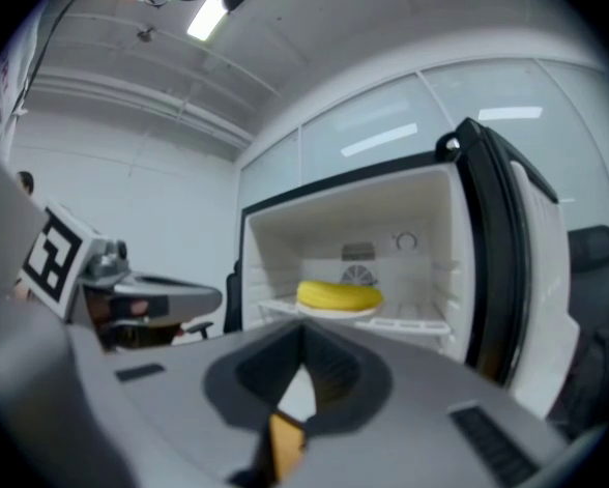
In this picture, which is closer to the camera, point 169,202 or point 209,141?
point 169,202

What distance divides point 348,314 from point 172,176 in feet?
7.13

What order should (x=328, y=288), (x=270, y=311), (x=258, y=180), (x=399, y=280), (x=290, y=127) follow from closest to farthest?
(x=328, y=288) < (x=399, y=280) < (x=270, y=311) < (x=290, y=127) < (x=258, y=180)

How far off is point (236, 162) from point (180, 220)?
3.927 ft

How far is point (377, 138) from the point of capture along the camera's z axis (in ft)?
2.67

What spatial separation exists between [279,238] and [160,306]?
12.76 inches

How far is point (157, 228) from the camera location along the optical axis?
124.4cm

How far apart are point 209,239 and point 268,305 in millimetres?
1706

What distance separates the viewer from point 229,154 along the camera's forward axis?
1999mm

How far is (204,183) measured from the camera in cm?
168.9

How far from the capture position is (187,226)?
1.49 m

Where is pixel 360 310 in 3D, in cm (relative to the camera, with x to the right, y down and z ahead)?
(8.9, 10.4, 22.6)

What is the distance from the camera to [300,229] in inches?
15.19

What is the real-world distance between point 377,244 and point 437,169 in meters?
0.24

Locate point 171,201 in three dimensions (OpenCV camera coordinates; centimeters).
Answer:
(-146.7, -47.5, 137.5)

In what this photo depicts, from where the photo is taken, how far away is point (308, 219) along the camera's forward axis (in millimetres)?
316

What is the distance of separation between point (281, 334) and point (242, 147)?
2.50m

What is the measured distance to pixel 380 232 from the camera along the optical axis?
353mm

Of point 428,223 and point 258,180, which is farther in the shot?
point 258,180

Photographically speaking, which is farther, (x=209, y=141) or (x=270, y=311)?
(x=209, y=141)

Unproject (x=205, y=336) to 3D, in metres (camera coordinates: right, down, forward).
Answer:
(-0.709, 0.664, 0.908)

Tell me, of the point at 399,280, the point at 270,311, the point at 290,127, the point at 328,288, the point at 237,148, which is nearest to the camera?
the point at 328,288

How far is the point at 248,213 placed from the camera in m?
0.33
